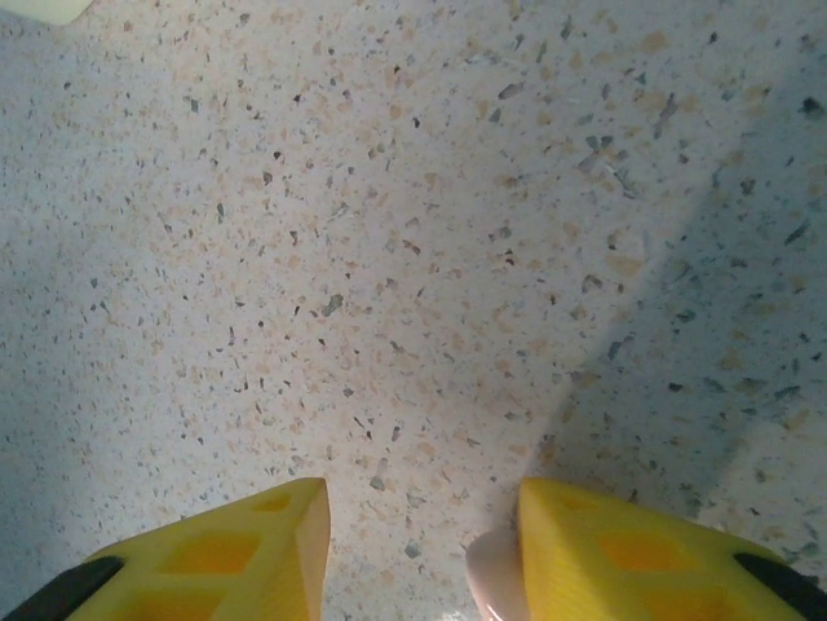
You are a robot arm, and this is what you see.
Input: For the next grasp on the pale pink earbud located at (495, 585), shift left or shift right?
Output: Pretty sure it's right.
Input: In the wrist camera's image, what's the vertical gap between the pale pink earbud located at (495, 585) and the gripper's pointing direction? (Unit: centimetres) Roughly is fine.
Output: Roughly 2cm down.
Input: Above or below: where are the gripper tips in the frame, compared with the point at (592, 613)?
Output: In the frame, the gripper tips are above the point at (592, 613).
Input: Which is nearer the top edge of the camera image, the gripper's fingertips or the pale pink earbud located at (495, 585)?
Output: The gripper's fingertips are nearer the top of the camera image than the pale pink earbud located at (495, 585).
